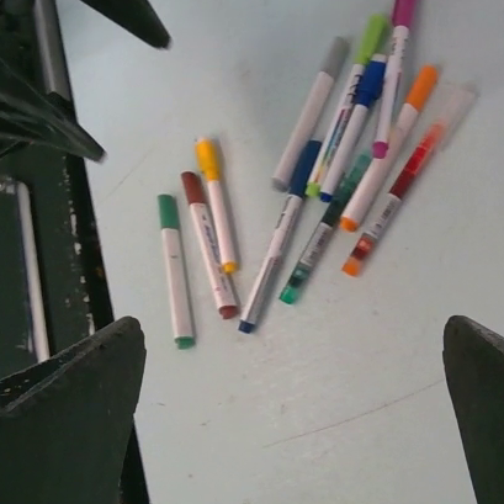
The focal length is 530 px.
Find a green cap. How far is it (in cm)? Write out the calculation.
Position in the image: (376, 30)
Edges: (362, 63), (381, 15)
Size in the image = √((381 − 362)² + (63 − 15)²) = 52 px
Actual size ≈ 3.8 cm
Depth = focal length × actual size ÷ size in the image = 530 × 3.8 ÷ 52 = 38.7 cm
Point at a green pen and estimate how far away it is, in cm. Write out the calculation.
Position in the image: (328, 222)
Edges: (287, 302), (365, 152)
Size in the image = √((365 − 287)² + (302 − 152)²) = 169 px
Actual size ≈ 11.2 cm
Depth = focal length × actual size ÷ size in the image = 530 × 11.2 ÷ 169 = 35.1 cm
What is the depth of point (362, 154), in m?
0.36
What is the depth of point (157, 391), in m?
0.38
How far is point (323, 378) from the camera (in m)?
0.34
